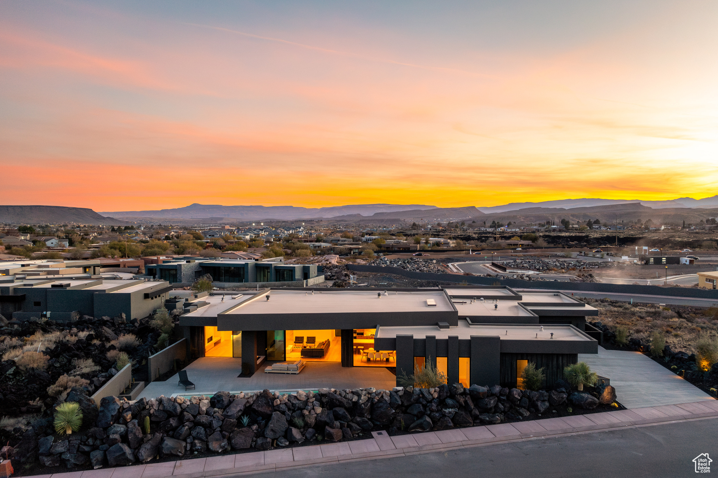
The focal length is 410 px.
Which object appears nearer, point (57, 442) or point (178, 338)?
point (57, 442)

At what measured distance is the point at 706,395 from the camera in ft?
43.6

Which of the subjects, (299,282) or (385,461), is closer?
(385,461)

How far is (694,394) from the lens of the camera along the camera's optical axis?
13375 millimetres

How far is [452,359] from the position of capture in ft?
44.8

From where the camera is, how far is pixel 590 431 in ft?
36.3

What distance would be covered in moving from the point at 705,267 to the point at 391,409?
64.2m

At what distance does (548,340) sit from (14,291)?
29847 millimetres

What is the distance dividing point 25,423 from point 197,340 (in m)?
6.18

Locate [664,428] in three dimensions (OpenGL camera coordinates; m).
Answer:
(8.39, -5.19, -11.15)

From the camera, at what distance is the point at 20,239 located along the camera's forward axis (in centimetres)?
7306

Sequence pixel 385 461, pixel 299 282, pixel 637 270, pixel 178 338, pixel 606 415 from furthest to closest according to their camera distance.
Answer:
pixel 637 270, pixel 299 282, pixel 178 338, pixel 606 415, pixel 385 461

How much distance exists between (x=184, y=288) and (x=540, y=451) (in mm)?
34657

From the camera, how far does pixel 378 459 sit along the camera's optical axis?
999cm

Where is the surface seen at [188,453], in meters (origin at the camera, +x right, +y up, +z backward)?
(-4.40, -5.51, -10.46)

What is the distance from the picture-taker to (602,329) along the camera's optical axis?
20938mm

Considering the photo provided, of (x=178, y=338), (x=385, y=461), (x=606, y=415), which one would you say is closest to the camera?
(x=385, y=461)

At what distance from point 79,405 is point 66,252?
195 ft

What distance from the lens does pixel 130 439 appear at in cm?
1050

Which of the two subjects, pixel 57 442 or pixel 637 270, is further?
pixel 637 270

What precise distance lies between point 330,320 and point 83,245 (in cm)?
7242

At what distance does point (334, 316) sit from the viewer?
1573cm

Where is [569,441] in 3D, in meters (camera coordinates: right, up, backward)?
(5.46, -5.26, -10.55)
